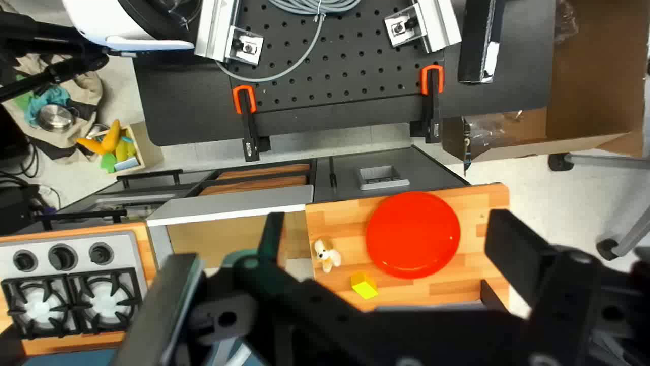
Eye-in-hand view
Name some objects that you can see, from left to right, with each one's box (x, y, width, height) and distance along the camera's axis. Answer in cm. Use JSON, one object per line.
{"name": "toy gas stove", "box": [0, 232, 146, 107], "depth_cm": 76.4}
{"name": "teal cloth", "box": [25, 86, 45, 41], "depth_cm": 116.5}
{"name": "metal bowl", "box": [37, 104, 37, 29], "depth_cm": 117.4}
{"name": "cardboard box", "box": [92, 121, 72, 54], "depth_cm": 119.4}
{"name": "orange black clamp", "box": [233, 85, 38, 77], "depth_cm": 57.6}
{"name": "small plush dog", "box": [314, 239, 28, 34], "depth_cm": 71.3}
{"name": "yellow block", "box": [351, 272, 27, 27], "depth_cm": 71.8}
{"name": "red plate", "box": [366, 192, 94, 87], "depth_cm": 71.9}
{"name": "orange black clamp", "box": [410, 65, 34, 78], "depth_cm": 58.5}
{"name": "cardboard box", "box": [443, 0, 207, 161], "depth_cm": 102.6}
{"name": "black rectangular box", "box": [458, 0, 47, 83], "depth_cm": 53.3}

